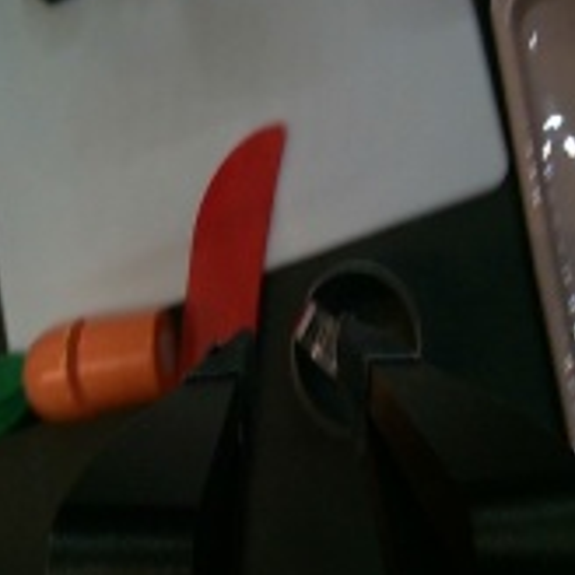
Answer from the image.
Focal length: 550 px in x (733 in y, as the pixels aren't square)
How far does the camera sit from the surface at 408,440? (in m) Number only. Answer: 0.093
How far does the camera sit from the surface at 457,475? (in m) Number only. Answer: 0.077
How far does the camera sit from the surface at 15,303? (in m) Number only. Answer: 0.304
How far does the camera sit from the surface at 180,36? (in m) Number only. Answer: 0.285
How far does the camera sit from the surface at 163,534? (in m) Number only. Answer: 0.071
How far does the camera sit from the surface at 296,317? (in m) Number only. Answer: 0.271
